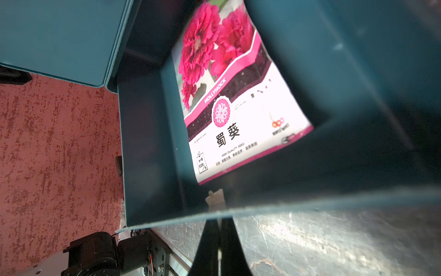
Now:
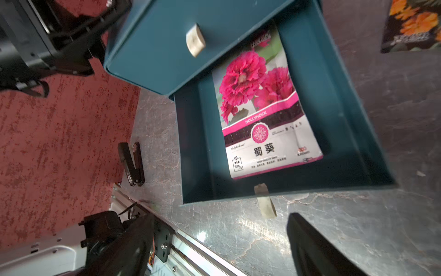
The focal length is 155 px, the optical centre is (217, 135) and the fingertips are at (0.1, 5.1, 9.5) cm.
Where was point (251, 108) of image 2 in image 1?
[209, 80]
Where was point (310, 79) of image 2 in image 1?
[280, 6]
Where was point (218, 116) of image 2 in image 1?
[180, 103]
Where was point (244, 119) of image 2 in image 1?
[203, 97]
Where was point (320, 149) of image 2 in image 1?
[305, 117]
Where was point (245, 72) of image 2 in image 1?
[199, 34]
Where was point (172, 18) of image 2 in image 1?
out of view
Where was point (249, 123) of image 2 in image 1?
[208, 101]
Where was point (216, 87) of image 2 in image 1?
[176, 69]
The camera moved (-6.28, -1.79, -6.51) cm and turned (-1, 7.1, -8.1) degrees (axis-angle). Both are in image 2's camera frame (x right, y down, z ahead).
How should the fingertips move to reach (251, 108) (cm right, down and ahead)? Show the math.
Same point in image 1: (209, 80)
Lens distortion: small
Corrected for the turn = (209, 80) rotated by (1, -7.1, 8.1) degrees = (198, 74)
Disparity in x = 198 − 251 = -53 px
Pixels from centre = 198 − 217 = -19 px
Depth = (focal length × move right − pixels from centre × move ahead) ÷ disparity = (155 × (-6.28) − (-19) × (-6.51)) ÷ (-53) = (-973.4 − 123.69) ÷ (-53) = -1097.09 ÷ (-53) = 20.7 cm
Right of the camera ≈ 4.6 cm
Down from the camera ≈ -3.4 cm
From the fingertips = (right, down, depth) − fingertips = (4.6, -3.4, 20.7) − (0.1, 5.1, 9.5) = (4.5, -8.5, 11.2) cm
Would the fingertips close on that exact spot? no
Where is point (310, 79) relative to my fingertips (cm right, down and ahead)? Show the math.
Same point in image 1: (280, 6)
Lens distortion: small
Corrected for the turn = (280, 6) rotated by (1, -7.1, 8.1) degrees = (276, 16)
Disparity in y = 16 − 79 = -63 px
Pixels from centre = 16 − 135 = -119 px
Depth = (focal length × move down − pixels from centre × move ahead) ÷ disparity = (155 × (-1.79) − (-119) × (-6.51)) ÷ (-63) = (-277.45 − 774.69) ÷ (-63) = -1052.14 ÷ (-63) = 16.7 cm
Right of the camera ≈ 10.1 cm
Down from the camera ≈ -5.6 cm
From the fingertips = (right, down, depth) − fingertips = (10.1, -5.6, 16.7) − (0.1, 5.1, 9.5) = (10.0, -10.7, 7.2) cm
Would the fingertips close on that exact spot? no
